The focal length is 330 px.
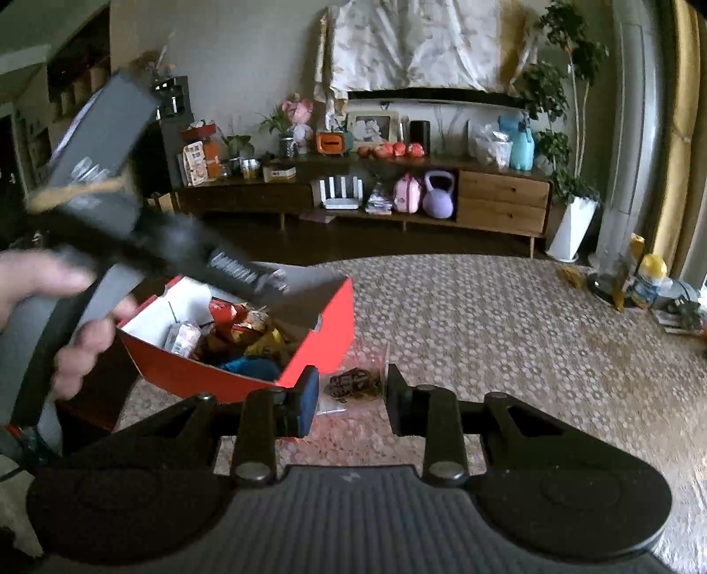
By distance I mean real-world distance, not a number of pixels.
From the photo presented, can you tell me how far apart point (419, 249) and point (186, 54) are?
2369 mm

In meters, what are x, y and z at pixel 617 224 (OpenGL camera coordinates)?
(1.473, 0.389, -1.345)

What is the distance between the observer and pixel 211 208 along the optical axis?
2.235 m

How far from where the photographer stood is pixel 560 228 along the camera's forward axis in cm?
154.8

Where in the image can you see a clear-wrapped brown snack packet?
[354, 382]

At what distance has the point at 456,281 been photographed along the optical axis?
2.079 feet

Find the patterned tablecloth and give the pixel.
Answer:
[508, 335]

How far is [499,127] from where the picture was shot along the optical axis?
1640 millimetres

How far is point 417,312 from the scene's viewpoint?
561 millimetres

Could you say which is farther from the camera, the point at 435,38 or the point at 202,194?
the point at 202,194

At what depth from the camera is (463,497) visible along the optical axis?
4.8cm

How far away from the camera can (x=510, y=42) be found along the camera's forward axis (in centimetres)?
126.5

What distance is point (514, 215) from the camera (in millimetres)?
1597

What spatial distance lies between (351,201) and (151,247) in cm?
196.7

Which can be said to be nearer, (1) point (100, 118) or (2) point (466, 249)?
(1) point (100, 118)

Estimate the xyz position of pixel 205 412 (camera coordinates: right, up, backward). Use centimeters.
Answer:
(-3.9, -3.2, -8.0)

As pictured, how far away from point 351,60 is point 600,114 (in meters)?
1.489

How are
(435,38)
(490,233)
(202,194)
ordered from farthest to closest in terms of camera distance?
(202,194)
(490,233)
(435,38)

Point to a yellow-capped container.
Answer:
(650, 273)

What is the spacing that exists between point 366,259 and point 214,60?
2308 millimetres
